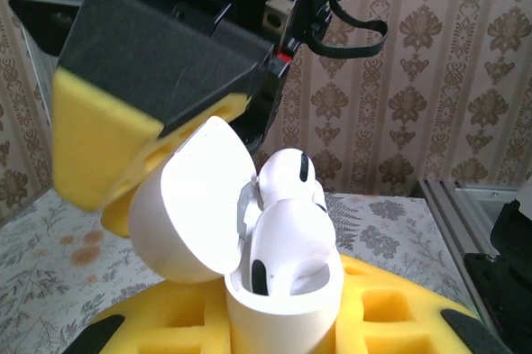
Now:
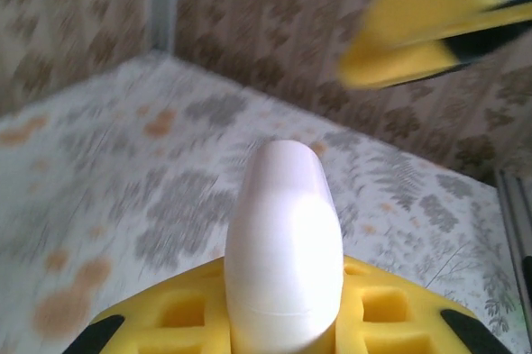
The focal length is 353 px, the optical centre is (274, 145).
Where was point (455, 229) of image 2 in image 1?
[398, 251]
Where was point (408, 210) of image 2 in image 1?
[352, 248]
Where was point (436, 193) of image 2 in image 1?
[373, 222]
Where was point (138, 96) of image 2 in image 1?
[61, 226]
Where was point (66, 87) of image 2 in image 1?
out of view
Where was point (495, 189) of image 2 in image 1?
[424, 199]
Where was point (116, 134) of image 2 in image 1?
[42, 275]
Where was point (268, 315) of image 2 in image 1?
moved
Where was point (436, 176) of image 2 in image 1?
[369, 206]
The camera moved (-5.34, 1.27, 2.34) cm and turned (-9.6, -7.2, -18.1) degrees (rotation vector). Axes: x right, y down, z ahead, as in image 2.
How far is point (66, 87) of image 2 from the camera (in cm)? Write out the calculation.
Same point in image 1: out of view, so can't triangulate
Depth by eye ≈ 60.7 cm
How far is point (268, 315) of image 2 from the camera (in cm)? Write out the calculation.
Same point in image 1: it moved, so can't triangulate
Depth by eye ≈ 5.5 cm
